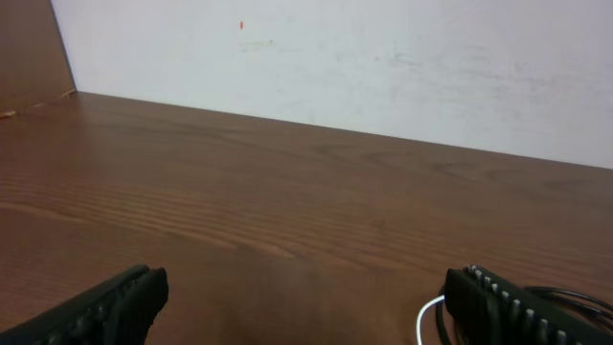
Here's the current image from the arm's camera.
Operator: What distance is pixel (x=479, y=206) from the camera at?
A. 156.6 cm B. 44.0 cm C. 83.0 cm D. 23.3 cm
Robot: B. 44.0 cm
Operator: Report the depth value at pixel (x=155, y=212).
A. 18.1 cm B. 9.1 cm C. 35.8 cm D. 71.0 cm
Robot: C. 35.8 cm
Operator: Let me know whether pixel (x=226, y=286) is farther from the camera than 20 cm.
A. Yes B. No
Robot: A. Yes
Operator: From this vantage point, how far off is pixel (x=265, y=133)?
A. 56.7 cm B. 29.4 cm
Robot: A. 56.7 cm
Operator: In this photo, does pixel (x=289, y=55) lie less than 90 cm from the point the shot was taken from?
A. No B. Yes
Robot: B. Yes
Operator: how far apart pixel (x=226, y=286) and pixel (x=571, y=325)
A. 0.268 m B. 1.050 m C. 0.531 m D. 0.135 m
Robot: A. 0.268 m
